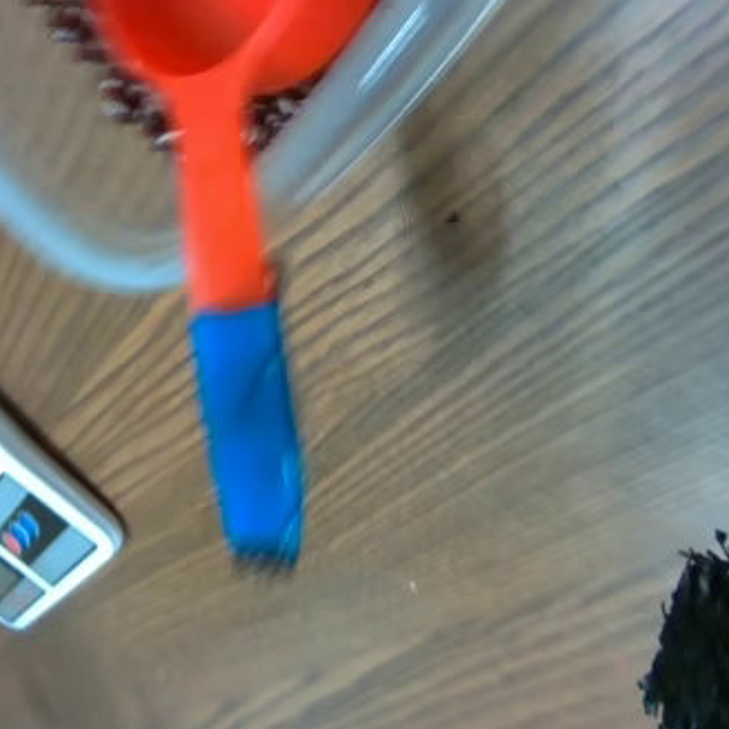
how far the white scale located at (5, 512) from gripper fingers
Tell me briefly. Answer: My estimate: 29.7 cm.
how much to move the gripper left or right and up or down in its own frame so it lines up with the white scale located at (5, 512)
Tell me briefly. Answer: Move 15.4 cm left and 14.9 cm down.
